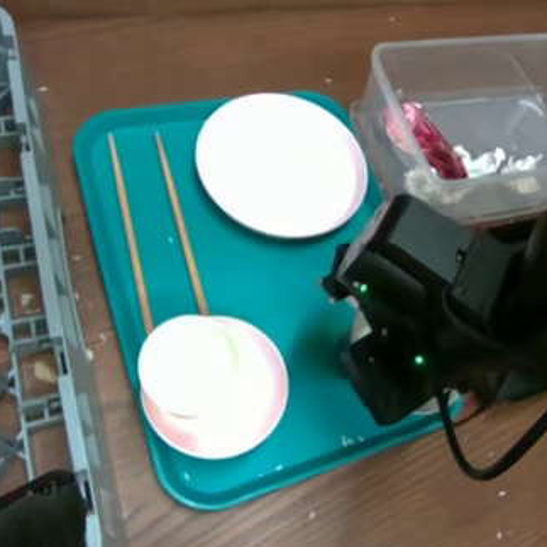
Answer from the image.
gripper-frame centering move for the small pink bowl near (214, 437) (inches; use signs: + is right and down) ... -4.2, 8.5
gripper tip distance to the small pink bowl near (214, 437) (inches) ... 14.5
